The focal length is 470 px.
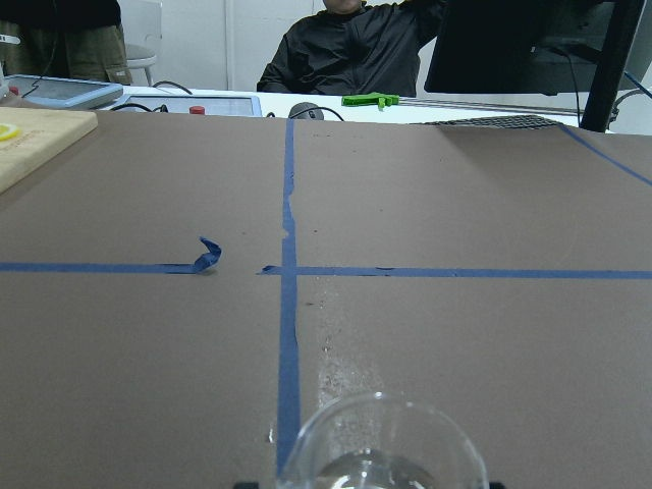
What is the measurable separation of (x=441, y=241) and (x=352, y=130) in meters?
0.307

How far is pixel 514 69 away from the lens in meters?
0.756

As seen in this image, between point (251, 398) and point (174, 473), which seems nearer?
point (174, 473)

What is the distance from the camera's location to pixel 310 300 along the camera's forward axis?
0.949 feet

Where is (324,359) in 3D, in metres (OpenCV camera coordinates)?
(-0.001, 0.060, 0.244)

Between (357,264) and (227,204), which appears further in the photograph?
(227,204)

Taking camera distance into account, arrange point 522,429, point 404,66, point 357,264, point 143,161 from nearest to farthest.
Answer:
point 522,429 → point 357,264 → point 143,161 → point 404,66

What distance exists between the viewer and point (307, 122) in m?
0.649

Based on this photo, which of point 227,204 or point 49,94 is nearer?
point 227,204

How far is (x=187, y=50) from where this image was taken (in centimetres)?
239.3

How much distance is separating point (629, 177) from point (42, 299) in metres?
0.585

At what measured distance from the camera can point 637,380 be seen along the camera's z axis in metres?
0.245

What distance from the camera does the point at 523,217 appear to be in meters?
0.420

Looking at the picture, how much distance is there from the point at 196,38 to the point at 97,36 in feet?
3.054

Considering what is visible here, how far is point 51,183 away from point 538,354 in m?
0.406

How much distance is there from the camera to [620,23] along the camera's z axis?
0.696 meters

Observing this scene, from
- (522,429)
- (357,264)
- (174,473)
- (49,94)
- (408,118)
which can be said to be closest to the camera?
(174,473)

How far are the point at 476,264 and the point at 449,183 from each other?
0.161 metres

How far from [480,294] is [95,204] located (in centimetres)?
30.7

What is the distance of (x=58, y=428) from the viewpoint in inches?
7.71

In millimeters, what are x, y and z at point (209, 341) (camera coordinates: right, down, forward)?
(-62, 52, 250)

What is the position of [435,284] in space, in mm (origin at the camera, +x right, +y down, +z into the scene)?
(72, 28, 314)

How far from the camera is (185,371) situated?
23.0 centimetres
